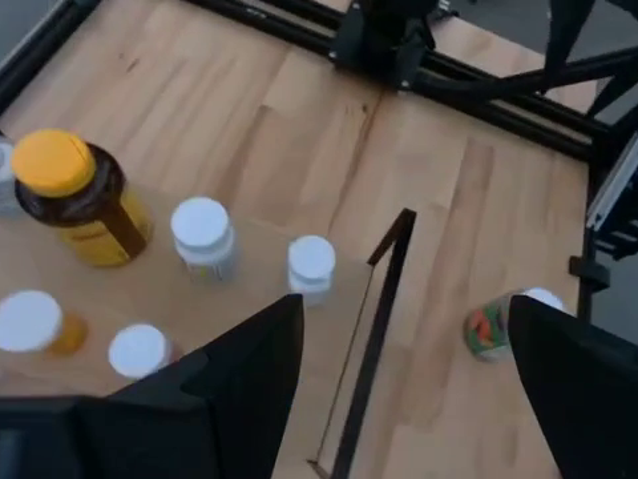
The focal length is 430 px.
Which piece, left or right, would the white cap at (27, 317) land in if the picture were sliced top to bottom at a point between the white cap at (27, 317) and the white-capped bottle at (310, 248)?
(A) left (B) right
A

If the white cap at (27, 317) tows the white-capped bottle at (310, 248) behind it, which way is the pair heading in the image, left or right?
(A) left (B) right
A

